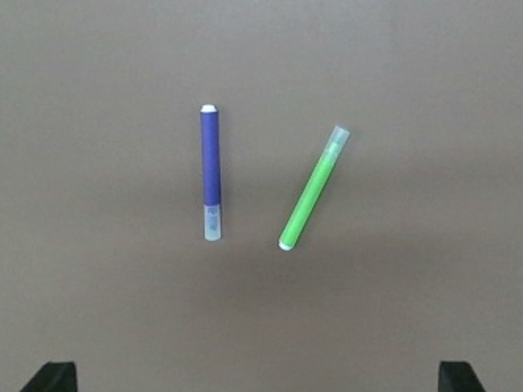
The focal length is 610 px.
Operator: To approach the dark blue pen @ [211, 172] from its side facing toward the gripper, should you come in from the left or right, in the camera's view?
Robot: right
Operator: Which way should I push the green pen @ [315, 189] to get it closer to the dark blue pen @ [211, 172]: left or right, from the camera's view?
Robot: left
